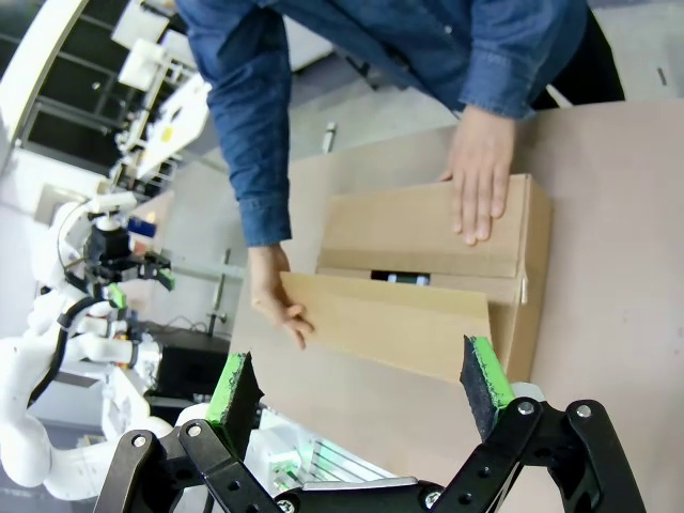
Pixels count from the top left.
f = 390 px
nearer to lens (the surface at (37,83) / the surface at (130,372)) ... The surface at (130,372)
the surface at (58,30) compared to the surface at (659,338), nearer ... The surface at (659,338)
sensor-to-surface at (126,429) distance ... 1.7 metres
